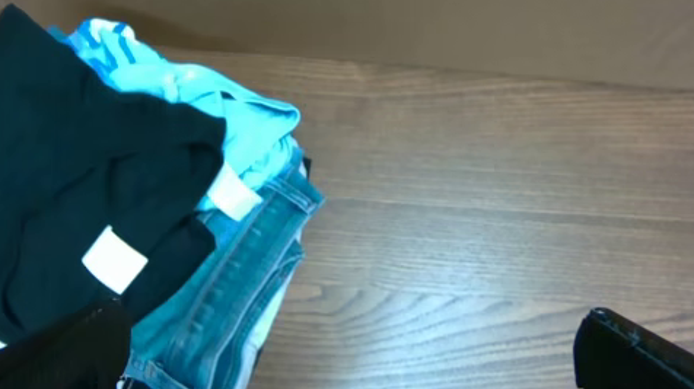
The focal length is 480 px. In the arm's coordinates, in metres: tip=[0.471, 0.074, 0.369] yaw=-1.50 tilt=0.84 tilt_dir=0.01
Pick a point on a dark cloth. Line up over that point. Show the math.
Dark cloth: pixel (38, 156)
Going straight down, the gripper lands at: (323, 340)
Offset right in the picture ≈ -0.194 m
Offset up in the picture ≈ 0.108 m
Picture right, in the arm's axes = (cos(yaw), sin(yaw)) = (cos(-1.50), sin(-1.50)) = (0.071, -0.997)
Picture up, in the arm's axes = (-sin(yaw), cos(yaw)) = (0.997, 0.071)
Move = offset right * picture right + offset up * picture up = -0.194 * (0.071, -0.997) + 0.108 * (0.997, 0.071) = (0.094, 0.201) m
New position = tip + move = (0.471, 0.074) + (0.094, 0.201) = (0.565, 0.275) m
Length of the move = sqrt(0.094^2 + 0.201^2) = 0.222 m
Already lined up (within 0.02 m)? 0.222 >= 0.02, so no
